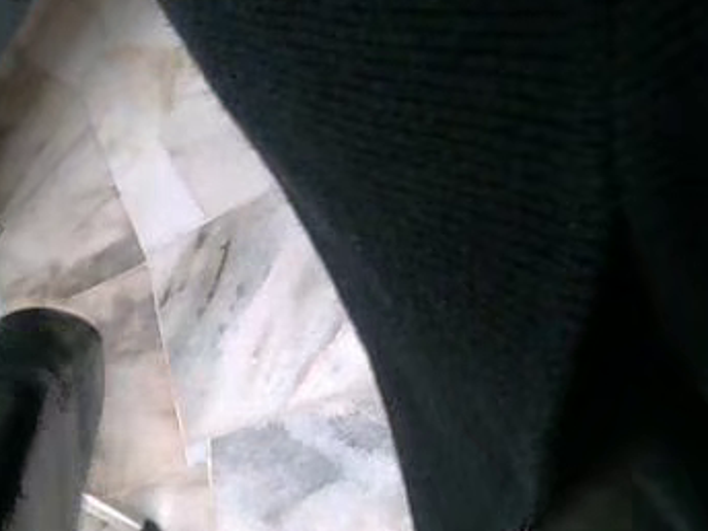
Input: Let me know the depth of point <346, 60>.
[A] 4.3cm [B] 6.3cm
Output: B
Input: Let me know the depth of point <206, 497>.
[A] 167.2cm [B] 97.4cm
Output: B
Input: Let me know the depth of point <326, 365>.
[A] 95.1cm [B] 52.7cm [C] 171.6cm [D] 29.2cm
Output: A
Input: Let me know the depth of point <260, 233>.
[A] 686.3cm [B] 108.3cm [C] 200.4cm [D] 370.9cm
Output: B
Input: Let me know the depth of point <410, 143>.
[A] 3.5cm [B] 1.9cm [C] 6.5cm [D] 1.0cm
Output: C
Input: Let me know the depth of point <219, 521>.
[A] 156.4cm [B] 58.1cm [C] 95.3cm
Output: C
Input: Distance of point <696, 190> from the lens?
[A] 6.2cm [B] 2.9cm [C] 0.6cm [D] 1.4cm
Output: A
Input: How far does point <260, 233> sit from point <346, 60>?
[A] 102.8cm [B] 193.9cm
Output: A
